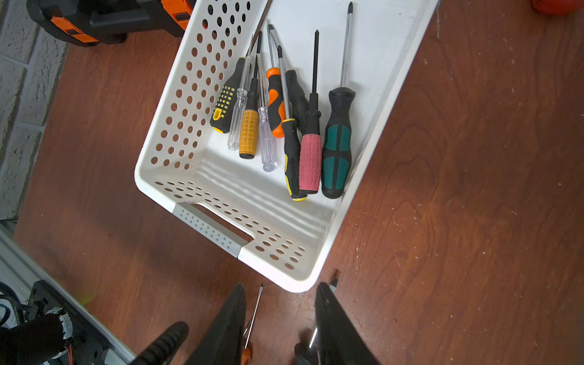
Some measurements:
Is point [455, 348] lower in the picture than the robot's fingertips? yes
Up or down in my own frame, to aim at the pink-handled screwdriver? up
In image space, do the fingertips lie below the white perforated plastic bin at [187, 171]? yes
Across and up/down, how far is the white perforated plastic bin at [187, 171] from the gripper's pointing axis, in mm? left by 124 mm, down by 30 mm
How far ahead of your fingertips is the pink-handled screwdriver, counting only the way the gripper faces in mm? 131 mm
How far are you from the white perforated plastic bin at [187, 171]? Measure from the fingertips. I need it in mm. 229 mm
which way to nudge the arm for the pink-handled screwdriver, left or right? right
